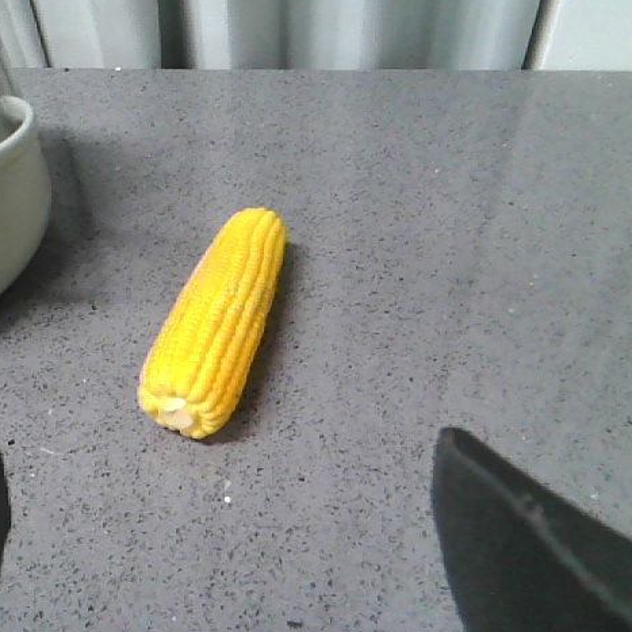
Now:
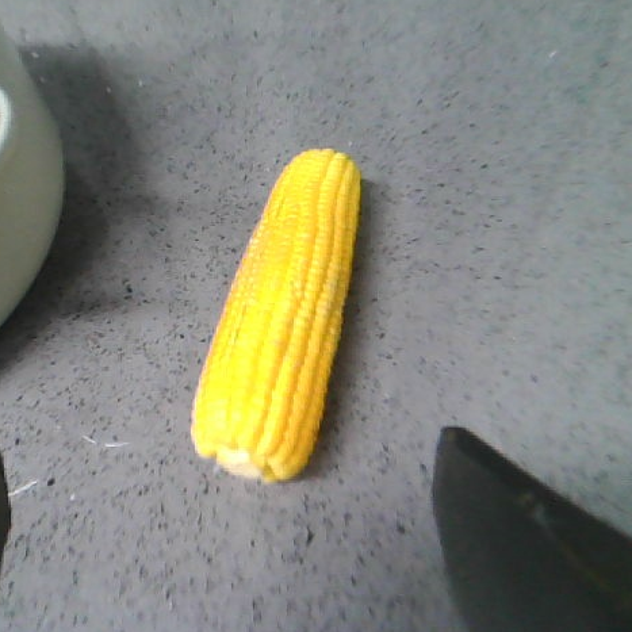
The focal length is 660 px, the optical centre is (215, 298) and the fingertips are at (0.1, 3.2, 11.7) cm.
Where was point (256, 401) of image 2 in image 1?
[192, 358]
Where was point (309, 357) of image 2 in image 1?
[236, 337]
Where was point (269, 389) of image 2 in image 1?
[204, 351]
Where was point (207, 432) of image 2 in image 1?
[151, 385]
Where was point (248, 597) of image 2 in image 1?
[173, 526]
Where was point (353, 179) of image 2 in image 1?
[280, 229]
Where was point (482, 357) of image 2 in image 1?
[372, 364]
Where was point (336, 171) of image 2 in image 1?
[267, 221]
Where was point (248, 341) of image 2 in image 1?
[189, 320]
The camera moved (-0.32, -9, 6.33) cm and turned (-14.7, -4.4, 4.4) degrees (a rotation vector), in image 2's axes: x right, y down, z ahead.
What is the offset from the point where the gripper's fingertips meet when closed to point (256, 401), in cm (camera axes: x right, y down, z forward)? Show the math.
In image 1: (192, 358)
Lens distortion: small
With the camera's turn undone = (192, 358) rotated by (14.7, 4.4, -4.4) degrees = (241, 187)
Parallax in y = 187 − 401 = -214 px
Pixels from centre = 187 − 298 = -111 px
Depth = (focal length × move down − pixels from centre × move ahead) ÷ parallax = (660 × (-9) − (-111) × 6.33) ÷ (-214) = (-5940 − (-702.63)) ÷ (-214) = -5237.37 ÷ (-214) = 24.5 cm
Right of the camera = (x − centre x) × depth ÷ focal length = (256 − 215) × 24.5 ÷ 660 = 1.5 cm
Down from the camera = (y − centre y) × depth ÷ focal length = (401 − 298) × 24.5 ÷ 660 = 3.8 cm
From the fingertips = (right, down, depth) − fingertips = (1.5, 3.8, 24.5) − (0.1, 3.2, 11.7) = (1.4, 0.6, 12.8) cm
Between the fingers? no
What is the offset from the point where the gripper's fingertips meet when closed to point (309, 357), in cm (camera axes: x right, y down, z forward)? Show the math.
In image 1: (236, 337)
Lens distortion: small
With the camera's turn undone = (236, 337) rotated by (14.7, 4.4, -4.4) degrees = (284, 162)
Parallax in y = 162 − 357 = -195 px
Pixels from centre = 162 − 298 = -136 px
Depth = (focal length × move down − pixels from centre × move ahead) ÷ parallax = (660 × (-9) − (-136) × 6.33) ÷ (-195) = (-5940 − (-860.88)) ÷ (-195) = -5079.12 ÷ (-195) = 26.0 cm
Right of the camera = (x − centre x) × depth ÷ focal length = (309 − 215) × 26.0 ÷ 660 = 3.7 cm
Down from the camera = (y − centre y) × depth ÷ focal length = (357 − 298) × 26.0 ÷ 660 = 2.3 cm
From the fingertips = (right, down, depth) − fingertips = (3.7, 2.3, 26.0) − (0.1, 3.2, 11.7) = (3.6, -0.9, 14.3) cm
Between the fingers? no
